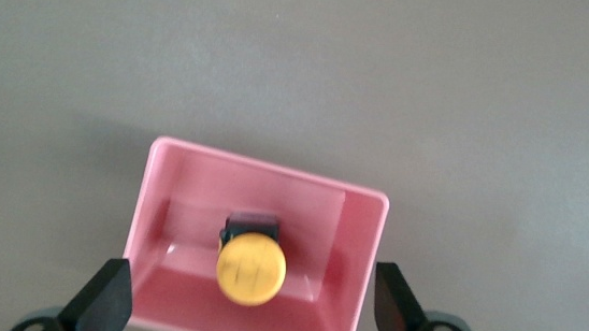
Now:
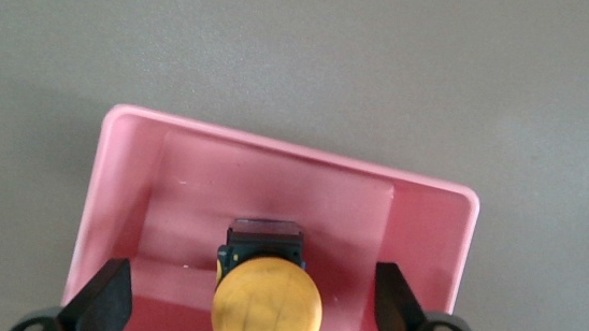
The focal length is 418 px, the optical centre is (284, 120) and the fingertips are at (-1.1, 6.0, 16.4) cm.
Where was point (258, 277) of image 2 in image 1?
[246, 245]
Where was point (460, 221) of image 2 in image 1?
[377, 216]
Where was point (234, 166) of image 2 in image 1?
[232, 175]
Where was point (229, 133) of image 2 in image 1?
[232, 157]
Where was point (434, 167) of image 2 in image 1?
[375, 178]
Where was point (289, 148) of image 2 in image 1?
[272, 166]
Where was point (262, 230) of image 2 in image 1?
[250, 219]
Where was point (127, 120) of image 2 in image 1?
[164, 147]
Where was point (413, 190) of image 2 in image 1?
[356, 195]
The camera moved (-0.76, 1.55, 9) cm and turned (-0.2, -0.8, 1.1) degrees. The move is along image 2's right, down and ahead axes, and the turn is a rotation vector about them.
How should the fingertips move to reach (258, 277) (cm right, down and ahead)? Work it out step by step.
Same point in image 1: (246, 245)
Lens distortion: small
With the camera's turn undone = (246, 245) rotated by (0.2, 0.8, -1.1) degrees = (254, 244)
Shift in y = 244 - 277 = -33 px
Pixels from centre = 244 - 120 = 124 px
Depth = (focal length * move down - pixels from centre * move ahead) / shift = (418 * 1.55 - 124 * 9) / (-33) = (647.9 - 1116) / (-33) = -468.1 / (-33) = 14.2 cm
Right of the camera = (x - centre x) * depth / focal length = (258 - 284) * 14.2 / 418 = -0.9 cm
Down from the camera = (y - centre y) * depth / focal length = (277 - 120) * 14.2 / 418 = 5.3 cm
Offset = (right, down, depth) - fingertips = (-0.9, 5.3, 14.2) - (-1.1, 6.0, 16.4) = (0.2, -0.7, -2.2) cm
Is that point where the fingertips would close? yes
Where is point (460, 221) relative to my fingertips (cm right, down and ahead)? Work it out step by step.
Same point in image 1: (377, 216)
Lens distortion: small
With the camera's turn undone = (377, 216) rotated by (0.2, 0.8, -1.1) degrees = (385, 213)
Shift in x = 385 - 460 = -75 px
Pixels from centre = 385 - 284 = 101 px
Depth = (focal length * move right - pixels from centre * move ahead) / shift = (418 * (-0.76) - 101 * 9) / (-75) = (-317.68 - 909) / (-75) = -1226.68 / (-75) = 16.4 cm
Right of the camera = (x - centre x) * depth / focal length = (460 - 284) * 16.4 / 418 = 6.9 cm
Down from the camera = (y - centre y) * depth / focal length = (221 - 120) * 16.4 / 418 = 4.0 cm
Offset = (right, down, depth) - fingertips = (6.9, 4.0, 16.4) - (-1.1, 6.0, 16.4) = (8.0, -2.0, 0.0) cm
Is that point where the fingertips would close? no
